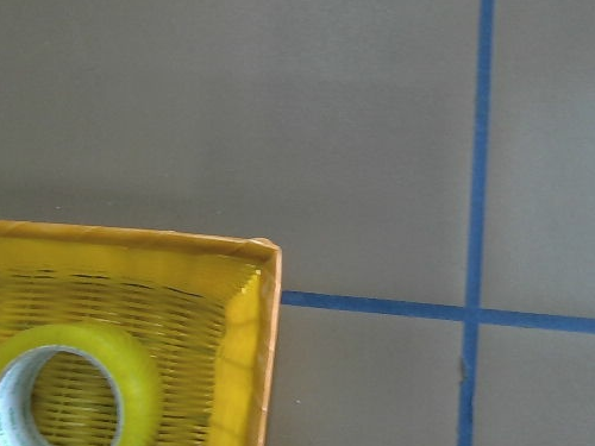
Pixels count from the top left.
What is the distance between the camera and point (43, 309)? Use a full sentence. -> From the viewpoint of this photo, point (43, 309) is 37.9 cm away.
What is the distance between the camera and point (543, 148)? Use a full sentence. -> From the viewpoint of this photo, point (543, 148) is 39.7 cm away.
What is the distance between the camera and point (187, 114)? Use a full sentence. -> From the viewpoint of this photo, point (187, 114) is 40.8 cm away.
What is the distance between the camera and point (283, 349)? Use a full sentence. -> From the viewpoint of this photo, point (283, 349) is 37.9 cm away.
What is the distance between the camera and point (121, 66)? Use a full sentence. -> From the viewpoint of this photo, point (121, 66) is 41.4 cm away.
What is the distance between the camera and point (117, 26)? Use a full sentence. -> From the viewpoint of this photo, point (117, 26) is 41.9 cm away.
